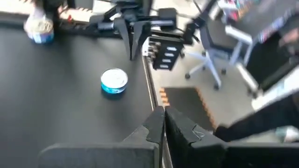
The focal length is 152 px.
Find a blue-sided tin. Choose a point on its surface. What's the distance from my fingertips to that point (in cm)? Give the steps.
Where the fingertips would meet: at (164, 112), depth ≈ 11.0 cm
Blue-sided tin: at (114, 82), depth ≈ 48.2 cm
Ahead = object depth − fingertip depth = 48.2 − 11.0 = 37.2 cm
Right of the fingertips ≈ -12.5 cm
Down from the fingertips ≈ -3.1 cm
Straight-line distance = √(ahead² + right² + down²) = √(37.2² + (-12.5)² + (-3.1)²) = 39.4 cm
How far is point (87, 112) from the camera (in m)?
0.434
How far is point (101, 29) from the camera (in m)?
0.361
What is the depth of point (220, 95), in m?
1.783
